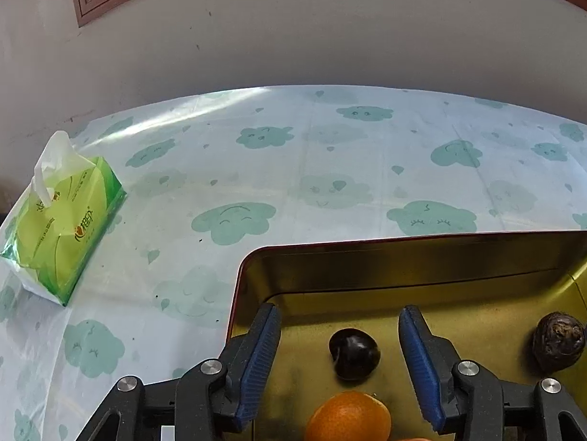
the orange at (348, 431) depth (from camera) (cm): 10.1
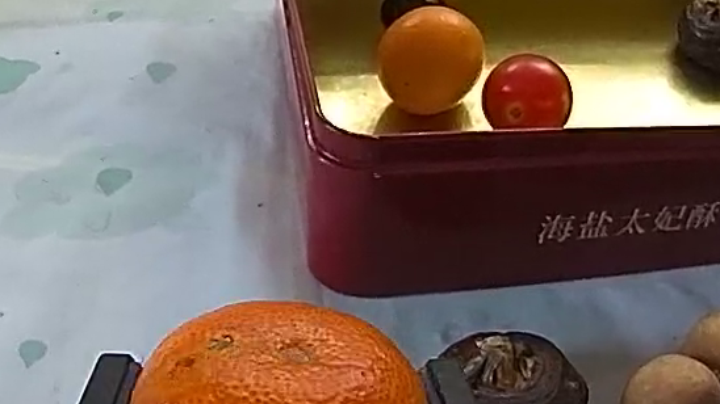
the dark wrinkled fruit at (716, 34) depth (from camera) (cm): 28.9
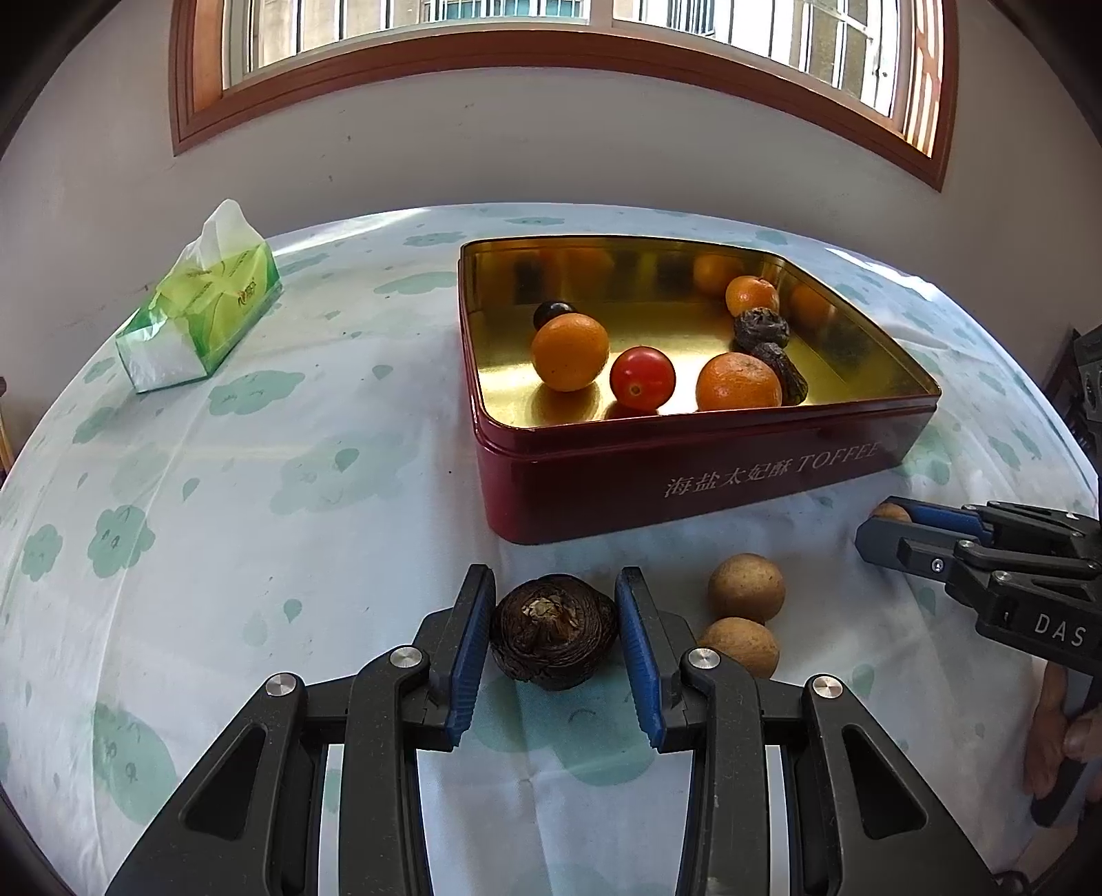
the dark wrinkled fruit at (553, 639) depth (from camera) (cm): 10.1
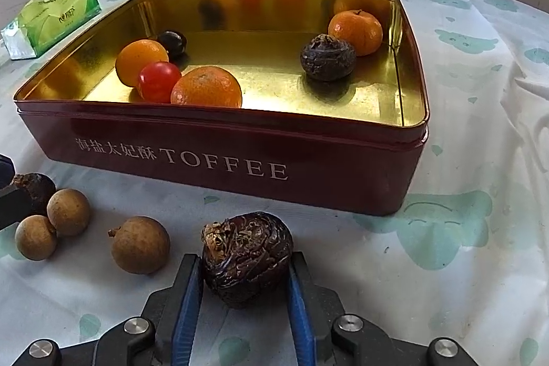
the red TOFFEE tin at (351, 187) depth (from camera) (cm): 12.9
